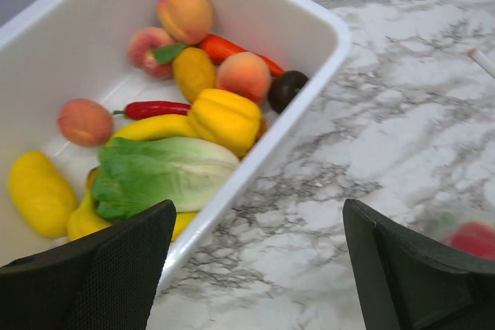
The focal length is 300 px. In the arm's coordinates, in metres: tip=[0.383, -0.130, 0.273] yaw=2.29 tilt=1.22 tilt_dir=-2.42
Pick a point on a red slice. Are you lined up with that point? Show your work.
Red slice: pixel (478, 240)
Where the gripper would land if lowered vertically: (266, 250)
Error right in the image ≈ 0.208 m
Error up in the image ≈ -0.001 m
Image right, in the arm's axes = (cos(yaw), sin(yaw)) = (cos(2.29), sin(2.29)) = (-0.659, 0.752)
Image up, in the arm's axes = (-sin(yaw), cos(yaw)) = (-0.752, -0.659)
Move = error right · image right + error up · image up = 0.208 · (-0.659, 0.752) + (-0.001) · (-0.752, -0.659) = (-0.136, 0.157) m
New position = tip + move = (0.383, -0.130) + (-0.136, 0.157) = (0.247, 0.027) m
Distance to move = √((-0.136)² + 0.157²) = 0.208 m
Lined up (within 0.02 m)? 0.208 ≥ 0.02, so no
